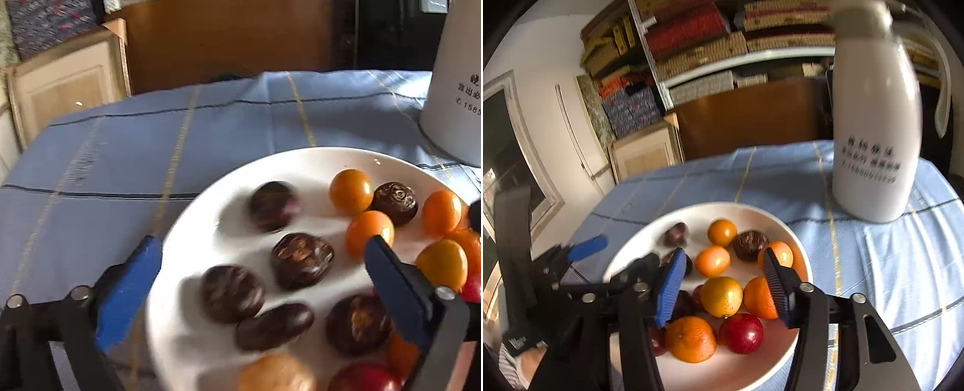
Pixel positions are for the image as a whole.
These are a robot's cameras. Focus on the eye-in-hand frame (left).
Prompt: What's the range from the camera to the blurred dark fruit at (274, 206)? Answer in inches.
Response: Approximately 7.5 inches.

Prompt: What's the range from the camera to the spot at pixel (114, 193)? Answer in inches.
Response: Approximately 10.4 inches.

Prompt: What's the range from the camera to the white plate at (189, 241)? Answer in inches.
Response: Approximately 7.2 inches.

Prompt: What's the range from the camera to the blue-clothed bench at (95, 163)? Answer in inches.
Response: Approximately 11.9 inches.

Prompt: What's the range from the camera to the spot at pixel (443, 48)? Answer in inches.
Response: Approximately 8.1 inches.

